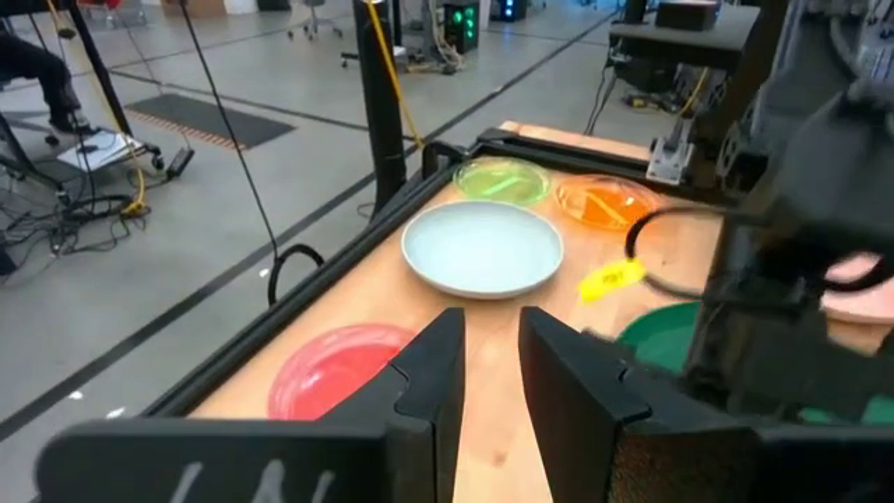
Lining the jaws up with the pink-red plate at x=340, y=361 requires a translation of 116 millimeters to the left and 185 millimeters down.
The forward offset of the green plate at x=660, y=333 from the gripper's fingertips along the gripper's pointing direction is 295 millimeters.
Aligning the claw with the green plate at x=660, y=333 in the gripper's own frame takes 195 millimeters to the right and 168 millimeters down.
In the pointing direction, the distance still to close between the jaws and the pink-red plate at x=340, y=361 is 272 millimeters.
